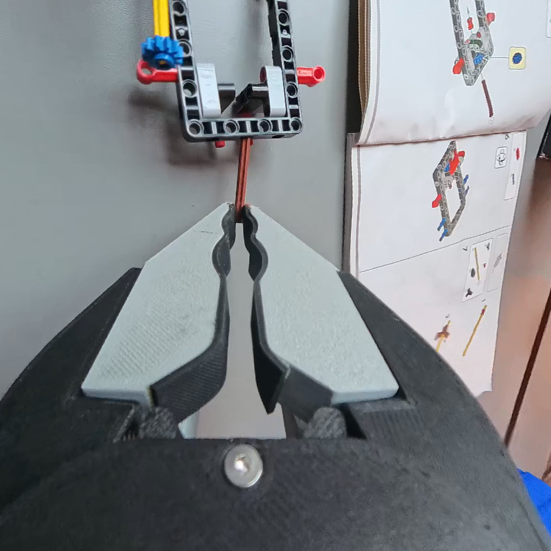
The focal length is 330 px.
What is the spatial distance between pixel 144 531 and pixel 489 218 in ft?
1.092

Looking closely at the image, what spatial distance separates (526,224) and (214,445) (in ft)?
1.297

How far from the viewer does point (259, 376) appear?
3.32 inches

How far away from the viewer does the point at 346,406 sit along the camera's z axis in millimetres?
68

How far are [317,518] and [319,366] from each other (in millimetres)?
28

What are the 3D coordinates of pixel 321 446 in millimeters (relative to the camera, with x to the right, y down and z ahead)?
(6, 26, 56)

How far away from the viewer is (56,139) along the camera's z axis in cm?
12.3

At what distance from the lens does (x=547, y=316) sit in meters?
0.445

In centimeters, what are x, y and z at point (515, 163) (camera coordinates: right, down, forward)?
(19.9, -9.8, 29.3)

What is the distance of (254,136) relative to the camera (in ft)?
0.468

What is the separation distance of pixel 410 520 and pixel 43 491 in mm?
51

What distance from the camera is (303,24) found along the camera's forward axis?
0.162 m

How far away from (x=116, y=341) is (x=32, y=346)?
109mm

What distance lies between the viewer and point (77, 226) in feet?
0.454

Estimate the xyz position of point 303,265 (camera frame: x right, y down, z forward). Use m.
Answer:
(0.007, -0.004, 0.100)

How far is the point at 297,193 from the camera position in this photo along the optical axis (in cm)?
19.5

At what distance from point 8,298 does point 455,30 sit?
29.7 centimetres

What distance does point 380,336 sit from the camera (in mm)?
81
